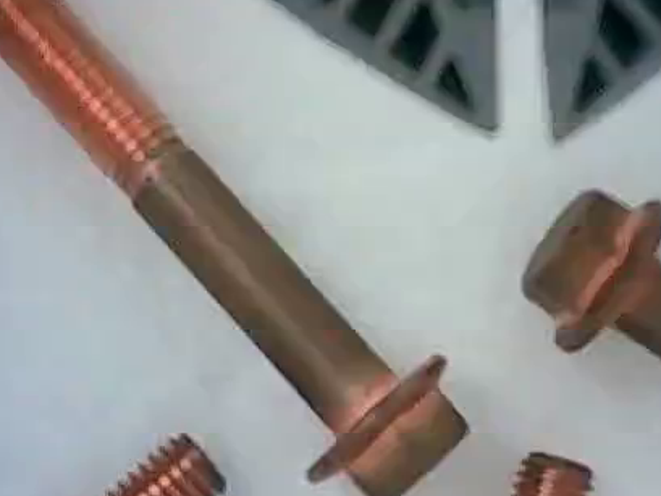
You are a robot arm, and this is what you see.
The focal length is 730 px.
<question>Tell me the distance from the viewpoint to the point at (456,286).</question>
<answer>19.3 centimetres</answer>
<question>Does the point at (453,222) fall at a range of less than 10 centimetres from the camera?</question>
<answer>No</answer>
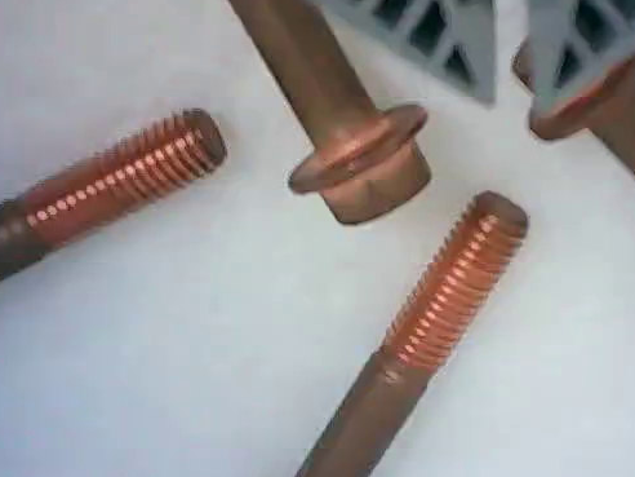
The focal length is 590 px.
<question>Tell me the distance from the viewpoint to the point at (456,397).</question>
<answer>16.1 centimetres</answer>
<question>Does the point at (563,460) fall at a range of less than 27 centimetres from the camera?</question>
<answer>Yes</answer>
